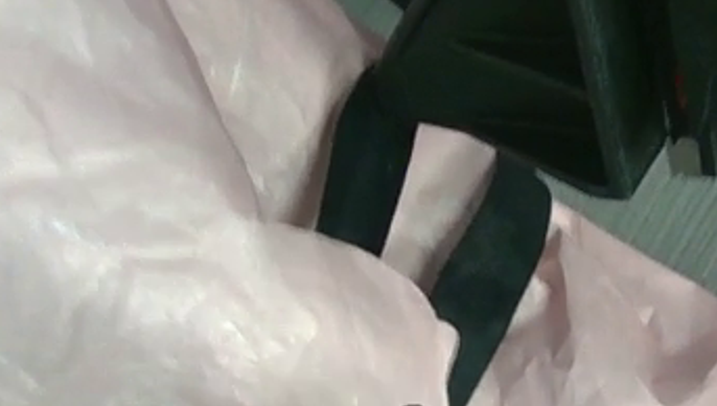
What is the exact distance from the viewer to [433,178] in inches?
9.65

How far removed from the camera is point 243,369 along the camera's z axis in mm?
163

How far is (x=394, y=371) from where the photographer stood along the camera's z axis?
7.19 inches

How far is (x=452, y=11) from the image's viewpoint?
19.5cm

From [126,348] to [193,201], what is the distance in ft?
0.090

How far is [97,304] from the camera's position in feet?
0.506

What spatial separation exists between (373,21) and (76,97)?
15.6 cm

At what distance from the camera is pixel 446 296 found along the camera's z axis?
23.2 centimetres

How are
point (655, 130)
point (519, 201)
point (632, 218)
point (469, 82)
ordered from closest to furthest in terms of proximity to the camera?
point (655, 130) < point (469, 82) < point (519, 201) < point (632, 218)

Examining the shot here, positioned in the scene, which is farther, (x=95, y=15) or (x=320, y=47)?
(x=320, y=47)

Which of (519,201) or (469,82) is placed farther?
(519,201)

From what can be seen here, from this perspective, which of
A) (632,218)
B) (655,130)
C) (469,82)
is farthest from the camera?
(632,218)

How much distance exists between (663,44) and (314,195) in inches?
3.66

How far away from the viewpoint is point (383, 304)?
0.183 m

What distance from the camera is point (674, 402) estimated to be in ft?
0.822

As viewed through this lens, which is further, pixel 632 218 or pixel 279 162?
pixel 632 218

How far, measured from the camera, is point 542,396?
241mm

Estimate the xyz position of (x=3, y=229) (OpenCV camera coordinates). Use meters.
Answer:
(-0.054, 0.005, 0.149)

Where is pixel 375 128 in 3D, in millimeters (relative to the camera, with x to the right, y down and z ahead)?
(5, -17, 224)

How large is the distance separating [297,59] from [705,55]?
0.329 ft

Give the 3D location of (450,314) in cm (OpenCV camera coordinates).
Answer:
(2.4, 2.9, 23.0)

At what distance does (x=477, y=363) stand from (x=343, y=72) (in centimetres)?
8.0

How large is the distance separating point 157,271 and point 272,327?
22 mm
